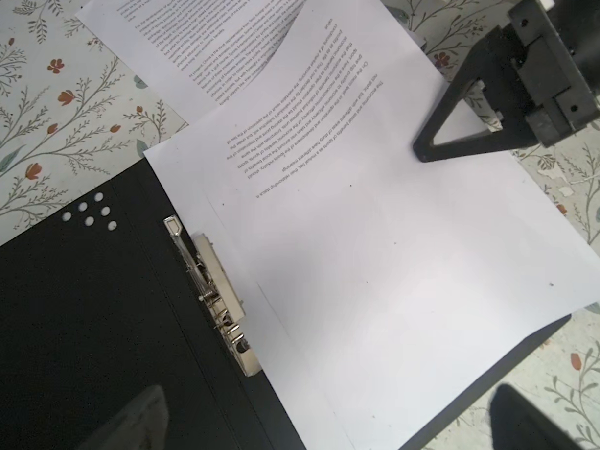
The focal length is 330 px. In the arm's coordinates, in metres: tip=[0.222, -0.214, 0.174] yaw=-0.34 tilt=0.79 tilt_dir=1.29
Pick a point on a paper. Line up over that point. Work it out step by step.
Paper: pixel (400, 266)
Spot straight below the gripper: (335, 362)
Error right in the image ≈ 0.052 m
Error up in the image ≈ 0.066 m
Image right, in the arm's axes = (cos(yaw), sin(yaw)) = (cos(-0.34), sin(-0.34)) = (0.943, -0.333)
Image up, in the arm's axes = (-sin(yaw), cos(yaw)) = (0.333, 0.943)
Move = error right × image right + error up × image up = 0.052 × (0.943, -0.333) + 0.066 × (0.333, 0.943) = (0.071, 0.045) m
Goal = tip + move = (0.222, -0.214) + (0.071, 0.045) = (0.293, -0.169) m
Distance to move = √(0.071² + 0.045²) = 0.084 m
Already lined up (within 0.02 m)? 0.084 ≥ 0.02, so no
